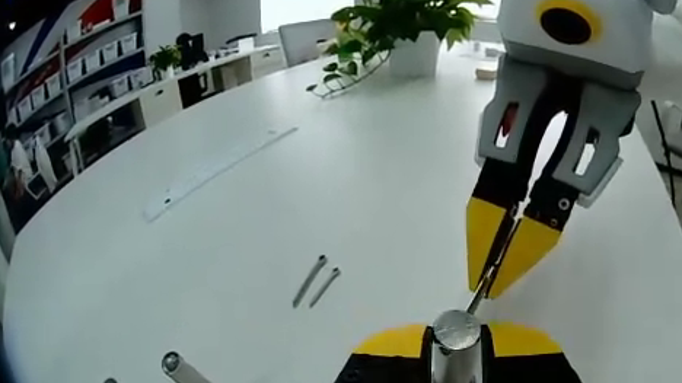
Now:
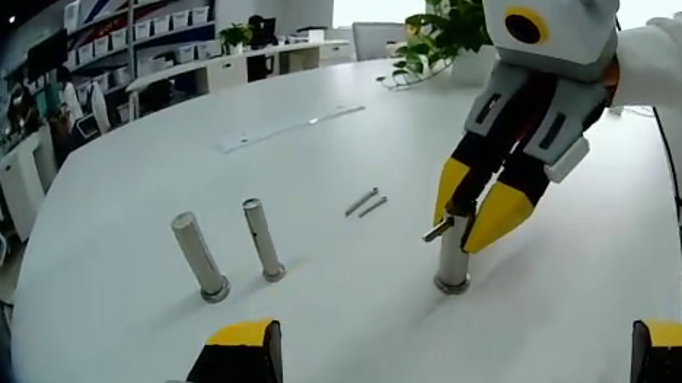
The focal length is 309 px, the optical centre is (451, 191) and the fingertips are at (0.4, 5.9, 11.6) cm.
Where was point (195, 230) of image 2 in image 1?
out of view
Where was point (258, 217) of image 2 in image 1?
[189, 376]
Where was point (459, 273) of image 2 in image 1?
[462, 375]
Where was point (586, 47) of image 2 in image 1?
[638, 48]
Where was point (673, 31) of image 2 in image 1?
out of view
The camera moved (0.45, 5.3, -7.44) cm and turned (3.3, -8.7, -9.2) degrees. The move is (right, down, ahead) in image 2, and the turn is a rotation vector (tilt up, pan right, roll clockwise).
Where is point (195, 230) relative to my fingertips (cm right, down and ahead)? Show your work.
Same point in image 1: out of view, so can't triangulate
Depth ≈ 14.6 cm
Right of the camera ≈ -16.4 cm
Down from the camera ≈ 2.5 cm
From the fingertips = (right, down, depth) − fingertips = (-16.4, 2.5, 14.6) − (0.4, 5.9, 11.6) = (-16.8, -3.4, 3.0) cm
Between the fingers? no
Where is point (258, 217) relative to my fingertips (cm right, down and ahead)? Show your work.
Same point in image 1: (189, 376)
Lens distortion: too large to triangulate
Depth ≈ 17.0 cm
Right of the camera ≈ -12.4 cm
Down from the camera ≈ 1.7 cm
From the fingertips = (right, down, depth) − fingertips = (-12.4, 1.7, 17.0) − (0.4, 5.9, 11.6) = (-12.8, -4.2, 5.4) cm
Between the fingers? no
